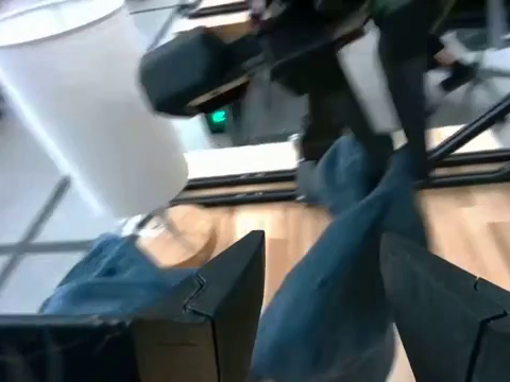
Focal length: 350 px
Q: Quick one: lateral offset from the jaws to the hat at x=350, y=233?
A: 1.3cm to the right, more or less.
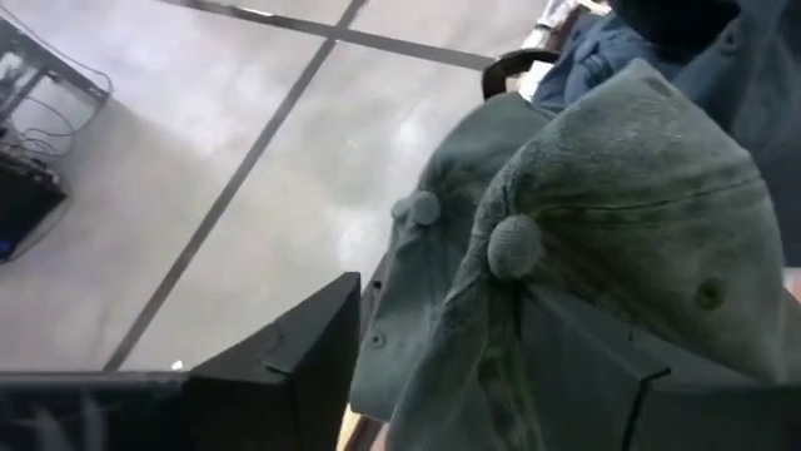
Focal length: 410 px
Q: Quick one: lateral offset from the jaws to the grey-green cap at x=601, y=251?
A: 4.4cm to the right, more or less.
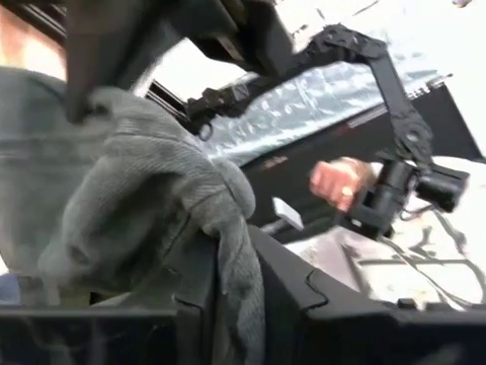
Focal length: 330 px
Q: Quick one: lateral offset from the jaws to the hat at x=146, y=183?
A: 2.6cm to the left, more or less.
